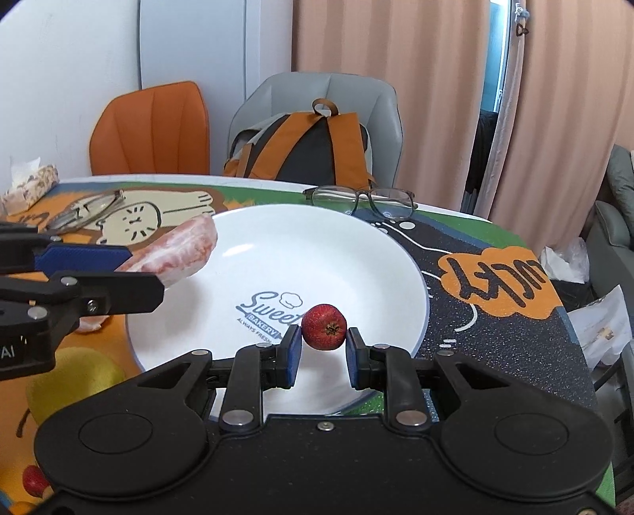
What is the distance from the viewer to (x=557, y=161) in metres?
1.11

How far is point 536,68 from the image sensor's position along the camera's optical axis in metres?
0.87

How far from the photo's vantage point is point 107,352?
0.559 feet

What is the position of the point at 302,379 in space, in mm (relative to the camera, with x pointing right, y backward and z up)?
(-13, -165, -70)

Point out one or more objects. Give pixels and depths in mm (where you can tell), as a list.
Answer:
- plate (291, 257): 251 mm
- yellow fruit (71, 384)
- tissue pack (28, 186)
- small red fruit (34, 479)
- backpack (309, 147): 617 mm

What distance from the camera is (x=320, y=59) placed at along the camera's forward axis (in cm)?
112.9

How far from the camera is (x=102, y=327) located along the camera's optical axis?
0.19 meters

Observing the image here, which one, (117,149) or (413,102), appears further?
(413,102)

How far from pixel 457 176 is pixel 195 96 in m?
1.21

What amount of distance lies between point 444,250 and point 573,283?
1.51 metres

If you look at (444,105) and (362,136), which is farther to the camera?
(444,105)

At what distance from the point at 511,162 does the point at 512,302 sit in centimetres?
132.4

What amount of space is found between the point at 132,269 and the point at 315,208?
17.8 cm

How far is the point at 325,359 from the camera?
177 millimetres

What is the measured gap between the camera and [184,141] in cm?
85.7

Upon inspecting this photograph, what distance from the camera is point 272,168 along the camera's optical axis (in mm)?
603

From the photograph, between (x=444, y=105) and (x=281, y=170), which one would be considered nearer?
(x=281, y=170)

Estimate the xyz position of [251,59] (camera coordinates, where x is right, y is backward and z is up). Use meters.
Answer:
(-0.246, -0.796, 0.672)
